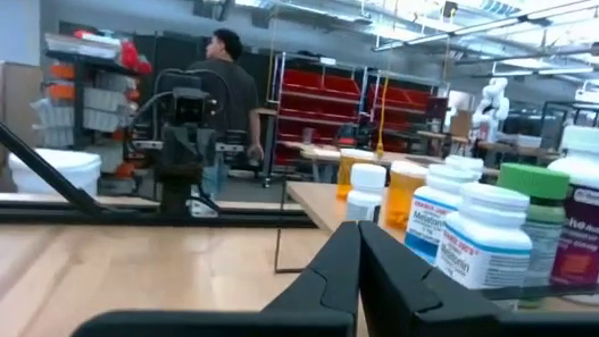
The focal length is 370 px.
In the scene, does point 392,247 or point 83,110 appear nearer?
point 392,247

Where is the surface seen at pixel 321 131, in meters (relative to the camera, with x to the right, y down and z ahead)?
(0.260, -0.437, 4.338)

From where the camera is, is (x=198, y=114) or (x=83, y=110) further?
(x=83, y=110)

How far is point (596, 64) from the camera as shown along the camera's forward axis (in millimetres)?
4721

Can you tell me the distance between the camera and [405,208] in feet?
1.274

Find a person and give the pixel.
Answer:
(225, 68)

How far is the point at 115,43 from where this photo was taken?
2465 mm

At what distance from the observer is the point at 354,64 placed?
5001 mm

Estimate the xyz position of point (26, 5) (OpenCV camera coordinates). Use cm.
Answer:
(-317.2, -190.6, 448.0)

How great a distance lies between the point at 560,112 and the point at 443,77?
1.666 meters

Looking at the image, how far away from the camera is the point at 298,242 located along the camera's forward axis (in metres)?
0.721

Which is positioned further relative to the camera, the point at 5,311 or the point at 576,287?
the point at 5,311

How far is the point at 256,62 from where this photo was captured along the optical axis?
13.877 feet

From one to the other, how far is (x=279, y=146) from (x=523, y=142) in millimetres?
2517

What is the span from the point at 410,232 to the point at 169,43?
3.744 meters

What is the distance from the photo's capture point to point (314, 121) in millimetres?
4344

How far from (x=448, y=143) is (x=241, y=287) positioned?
3.285 meters

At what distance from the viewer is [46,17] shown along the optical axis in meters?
4.577
